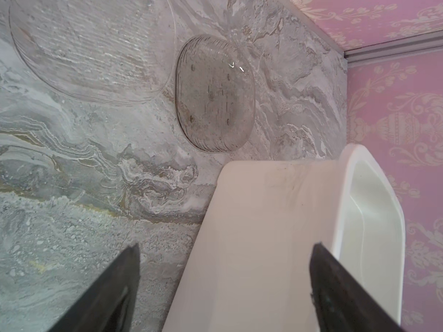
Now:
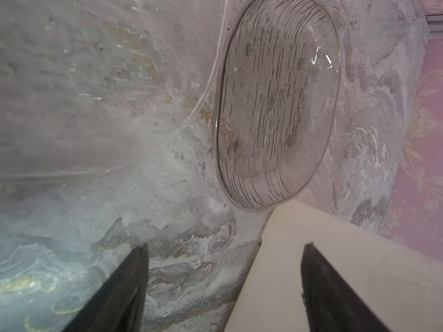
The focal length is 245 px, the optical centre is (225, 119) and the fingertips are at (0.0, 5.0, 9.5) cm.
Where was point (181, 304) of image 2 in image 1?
[165, 210]
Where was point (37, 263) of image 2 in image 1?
[95, 155]
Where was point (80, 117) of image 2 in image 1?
[113, 92]
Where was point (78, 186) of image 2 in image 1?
[112, 122]
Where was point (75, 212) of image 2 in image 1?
[110, 134]
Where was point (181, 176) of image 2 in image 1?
[160, 130]
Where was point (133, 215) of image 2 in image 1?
[136, 144]
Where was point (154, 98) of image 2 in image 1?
[144, 87]
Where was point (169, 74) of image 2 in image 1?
[151, 77]
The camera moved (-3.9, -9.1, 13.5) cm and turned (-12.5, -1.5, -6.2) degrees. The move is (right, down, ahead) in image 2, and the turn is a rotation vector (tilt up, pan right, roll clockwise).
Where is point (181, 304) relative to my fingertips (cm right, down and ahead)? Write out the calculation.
Same point in image 1: (165, 210)
Lens distortion: small
With the camera's turn undone = (165, 210) rotated by (12.5, 1.5, 6.2) degrees = (169, 146)
Parallax in y = 146 - 304 = -158 px
Pixels from centre = 146 - 119 = 27 px
Depth = (focal length · move down - pixels from centre · move ahead) / parallax = (245 · (-9.1) - 27 · 13.5) / (-158) = (-2229.5 - 364.5) / (-158) = -2594 / (-158) = 16.4 cm
Right of the camera ≈ -2.9 cm
Down from the camera ≈ 11.7 cm
Offset = (right, down, depth) - fingertips = (-2.9, 11.7, 16.4) - (0.0, 5.0, 9.5) = (-2.9, 6.7, 6.9) cm
Between the fingers? no
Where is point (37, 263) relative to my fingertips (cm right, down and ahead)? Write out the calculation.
Same point in image 1: (95, 155)
Lens distortion: small
With the camera's turn undone = (95, 155) rotated by (12.5, 1.5, 6.2) degrees = (103, 88)
Parallax in y = 88 - 263 = -175 px
Pixels from centre = 88 - 119 = -31 px
Depth = (focal length · move down - pixels from centre · move ahead) / parallax = (245 · (-9.1) - (-31) · 13.5) / (-175) = (-2229.5 - (-418.5)) / (-175) = -1811 / (-175) = 10.3 cm
Right of the camera ≈ -7.9 cm
Down from the camera ≈ 5.7 cm
Offset = (right, down, depth) - fingertips = (-7.9, 5.7, 10.3) - (0.0, 5.0, 9.5) = (-7.9, 0.7, 0.8) cm
Between the fingers? no
